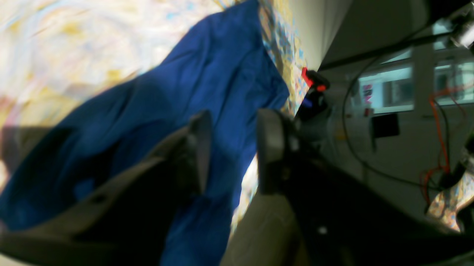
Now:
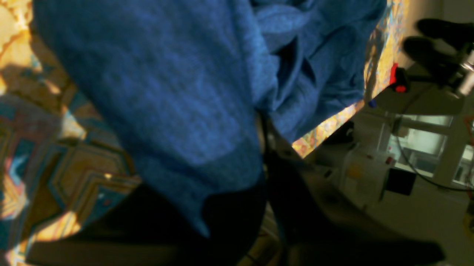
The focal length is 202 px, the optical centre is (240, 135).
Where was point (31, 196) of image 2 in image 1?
out of view
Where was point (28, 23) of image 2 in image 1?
out of view
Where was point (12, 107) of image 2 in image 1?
out of view
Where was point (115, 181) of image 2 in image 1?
out of view
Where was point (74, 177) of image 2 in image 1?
out of view
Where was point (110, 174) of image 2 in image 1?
out of view
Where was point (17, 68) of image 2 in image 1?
out of view
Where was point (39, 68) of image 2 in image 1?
out of view
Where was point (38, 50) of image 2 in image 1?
out of view
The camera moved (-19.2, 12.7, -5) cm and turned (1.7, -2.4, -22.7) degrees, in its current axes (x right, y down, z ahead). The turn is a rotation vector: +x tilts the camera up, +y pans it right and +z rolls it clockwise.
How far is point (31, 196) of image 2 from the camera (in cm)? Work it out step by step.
Same point in image 1: out of view, so can't triangulate
Depth ~ 9.7 cm
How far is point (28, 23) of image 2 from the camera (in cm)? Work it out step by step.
Same point in image 1: out of view, so can't triangulate
Depth ~ 8.1 cm
